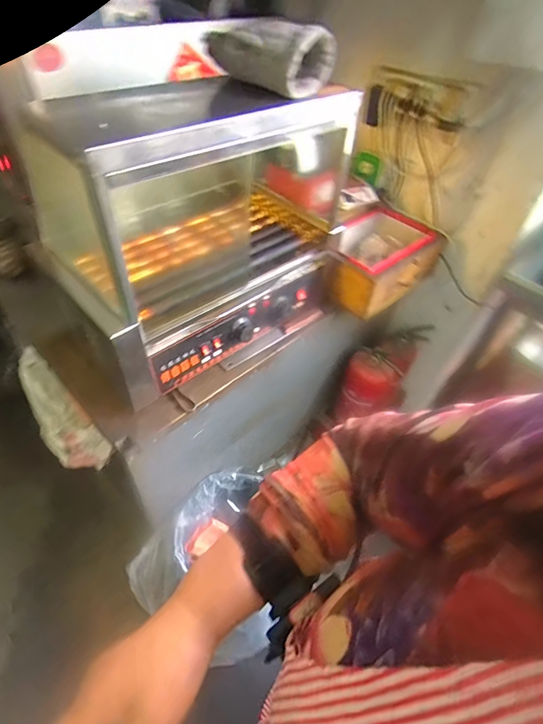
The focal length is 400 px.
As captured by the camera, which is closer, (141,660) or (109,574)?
(141,660)

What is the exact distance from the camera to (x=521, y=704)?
0.14 meters

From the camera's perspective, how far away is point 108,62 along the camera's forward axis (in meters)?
0.85

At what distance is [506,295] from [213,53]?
0.93 m

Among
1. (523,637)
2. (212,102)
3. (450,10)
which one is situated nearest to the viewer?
(523,637)

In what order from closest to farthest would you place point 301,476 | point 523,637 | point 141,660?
point 523,637
point 141,660
point 301,476

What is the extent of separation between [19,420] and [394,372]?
53.55 inches

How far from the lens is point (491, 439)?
21.3cm

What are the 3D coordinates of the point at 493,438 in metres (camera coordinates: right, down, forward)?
(0.118, 0.041, 0.211)

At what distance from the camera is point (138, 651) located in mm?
260

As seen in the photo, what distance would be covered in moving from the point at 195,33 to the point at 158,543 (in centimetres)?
116.3

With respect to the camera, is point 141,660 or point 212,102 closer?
point 141,660

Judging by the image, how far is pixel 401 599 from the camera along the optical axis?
0.691 feet

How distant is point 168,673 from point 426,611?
0.18 m

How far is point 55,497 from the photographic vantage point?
4.413 ft

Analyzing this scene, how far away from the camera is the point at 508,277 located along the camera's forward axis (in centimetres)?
110.4

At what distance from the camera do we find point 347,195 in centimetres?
103.0

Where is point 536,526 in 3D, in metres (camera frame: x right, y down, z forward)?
(0.111, 0.069, 0.166)

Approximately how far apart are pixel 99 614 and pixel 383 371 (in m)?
1.10

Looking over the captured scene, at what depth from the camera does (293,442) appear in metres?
1.55

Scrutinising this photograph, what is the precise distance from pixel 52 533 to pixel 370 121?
1.53m

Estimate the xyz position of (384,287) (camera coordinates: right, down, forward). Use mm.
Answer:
(269, -178, 951)

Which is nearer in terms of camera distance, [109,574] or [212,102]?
[212,102]
